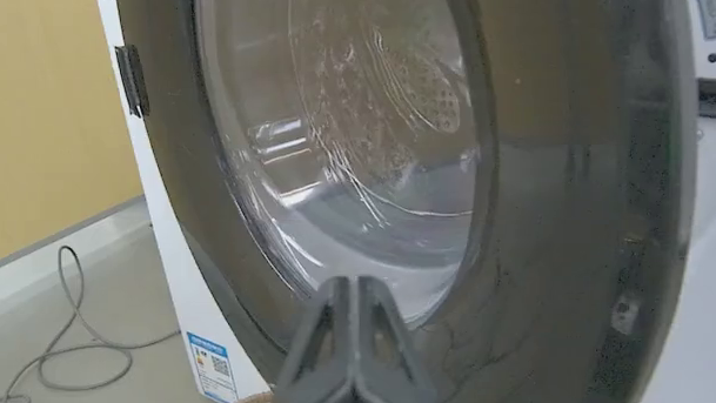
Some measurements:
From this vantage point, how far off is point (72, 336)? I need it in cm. 96.0 centimeters
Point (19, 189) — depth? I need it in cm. 106.0 centimeters
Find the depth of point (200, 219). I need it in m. 0.536 meters
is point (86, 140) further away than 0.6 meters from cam yes
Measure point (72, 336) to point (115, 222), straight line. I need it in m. 0.357 meters
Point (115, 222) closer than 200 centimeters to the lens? yes
